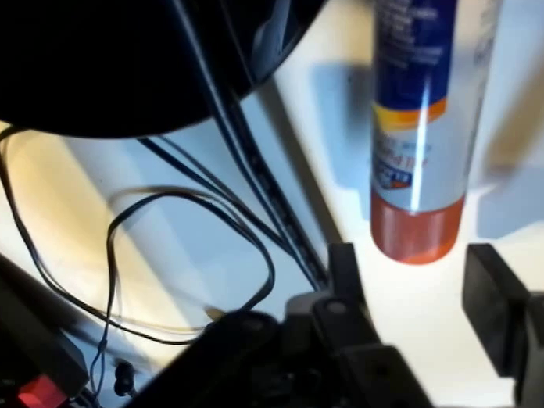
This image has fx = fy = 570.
closer to viewer the point at 442,221 vs the glue stick located at 427,103 = the glue stick located at 427,103
measured depth of the point at 440,59 = 11.4 centimeters
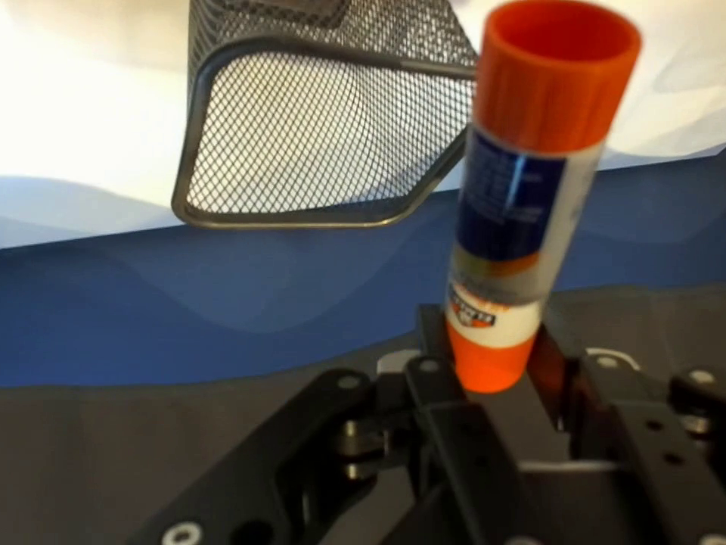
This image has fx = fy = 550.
closer to viewer the glue stick located at 518,203 vs the point at 61,304 = the glue stick located at 518,203
measured depth of the point at 285,461 = 9.5 centimeters
